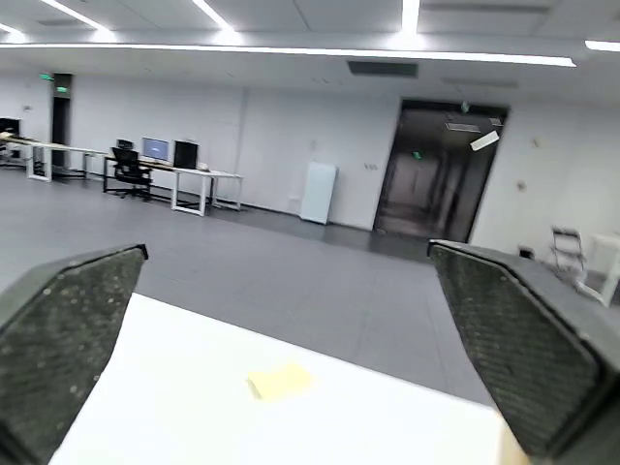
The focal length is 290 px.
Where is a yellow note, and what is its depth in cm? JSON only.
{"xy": [279, 381], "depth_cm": 41.8}
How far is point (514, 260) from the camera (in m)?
0.068
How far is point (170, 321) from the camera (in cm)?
52.7
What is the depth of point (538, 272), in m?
0.063
